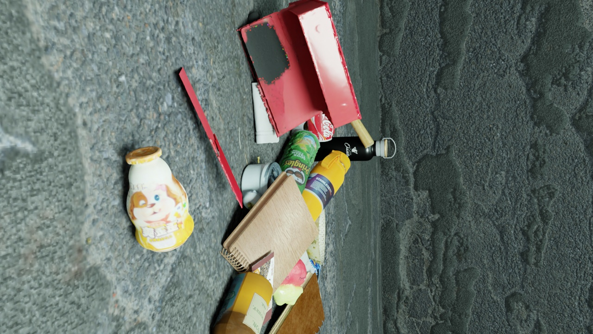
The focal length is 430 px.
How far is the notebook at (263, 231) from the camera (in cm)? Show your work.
Edge pixels: (295, 180), (228, 262)
Actual size ≈ 18.7 cm
Size in pixels = sqrt((295 - 228)^2 + (262 - 180)^2) = 106 px
Depth = focal length * actual size / size in pixels = 430 * 18.7 / 106 = 75.9 cm
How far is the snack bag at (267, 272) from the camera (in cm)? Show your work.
Edge pixels: (262, 257), (262, 325)
Actual size ≈ 11.8 cm
Size in pixels = 325 - 257 = 68 px
Depth = focal length * actual size / size in pixels = 430 * 11.8 / 68 = 74.6 cm
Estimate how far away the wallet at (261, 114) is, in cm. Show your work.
Edge pixels: (256, 82), (260, 144)
Actual size ≈ 11.6 cm
Size in pixels = sqrt((260 - 256)^2 + (144 - 82)^2) = 62 px
Depth = focal length * actual size / size in pixels = 430 * 11.6 / 62 = 80.5 cm
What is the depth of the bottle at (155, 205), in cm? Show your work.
Edge pixels: (138, 148), (172, 250)
Actual size ≈ 11.4 cm
Size in pixels = sqrt((172 - 138)^2 + (250 - 148)^2) = 108 px
Depth = focal length * actual size / size in pixels = 430 * 11.4 / 108 = 45.4 cm
